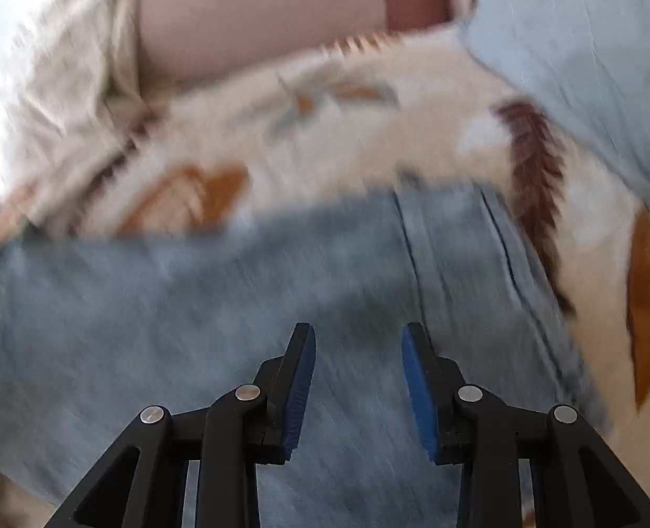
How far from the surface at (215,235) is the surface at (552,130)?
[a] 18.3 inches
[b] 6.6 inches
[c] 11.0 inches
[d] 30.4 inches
c
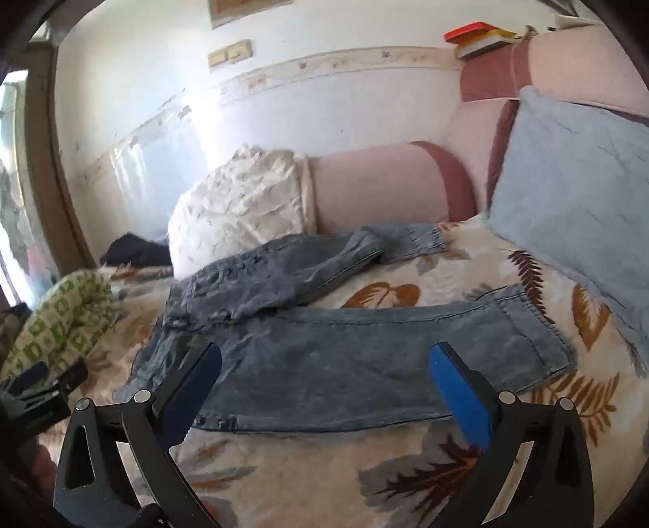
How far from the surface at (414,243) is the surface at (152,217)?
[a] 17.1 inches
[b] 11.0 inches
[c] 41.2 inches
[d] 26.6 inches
c
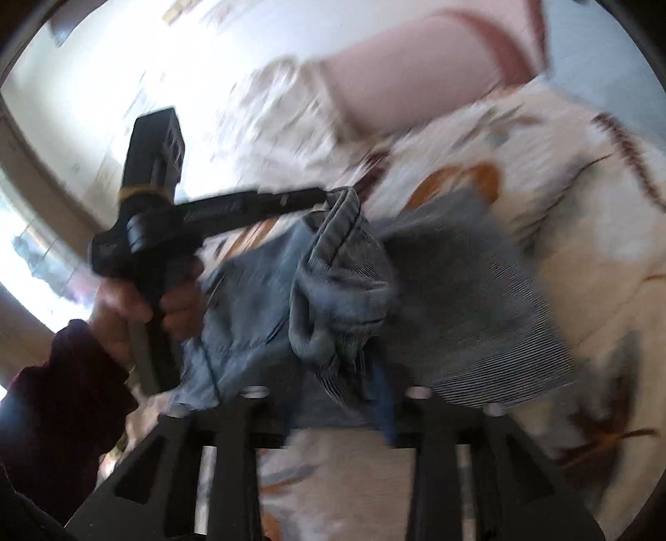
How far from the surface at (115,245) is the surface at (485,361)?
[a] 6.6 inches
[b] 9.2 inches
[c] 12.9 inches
b
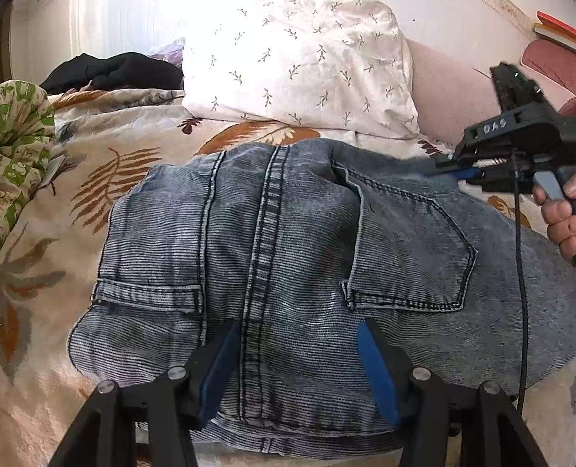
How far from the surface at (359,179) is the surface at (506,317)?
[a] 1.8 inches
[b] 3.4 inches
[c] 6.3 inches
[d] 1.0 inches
c
